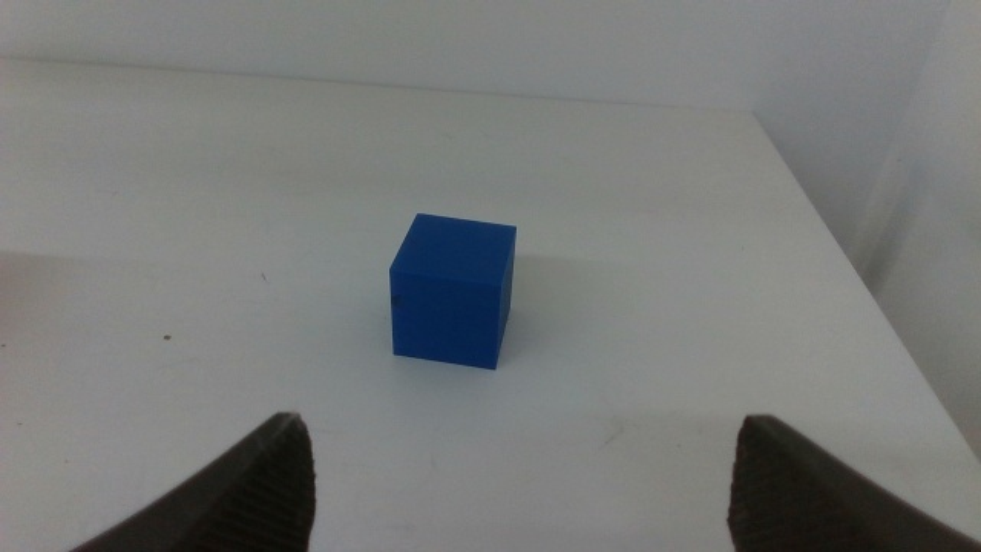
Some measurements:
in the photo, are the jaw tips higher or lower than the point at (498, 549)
higher
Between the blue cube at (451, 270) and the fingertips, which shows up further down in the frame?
the fingertips
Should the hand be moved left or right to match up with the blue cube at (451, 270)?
left
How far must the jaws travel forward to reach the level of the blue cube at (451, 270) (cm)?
18.3
